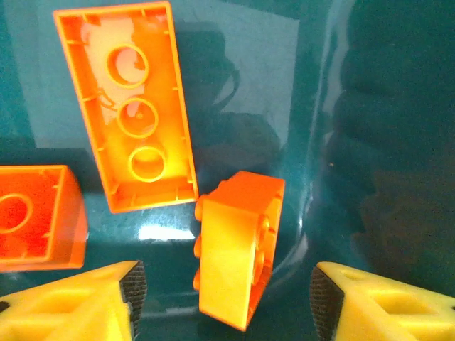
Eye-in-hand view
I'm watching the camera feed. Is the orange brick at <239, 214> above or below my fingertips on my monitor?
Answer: The orange brick at <239, 214> appears above the fingertips in the image.
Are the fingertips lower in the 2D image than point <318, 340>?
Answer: No.
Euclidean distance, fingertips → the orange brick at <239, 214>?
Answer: Something like 0.023 m.
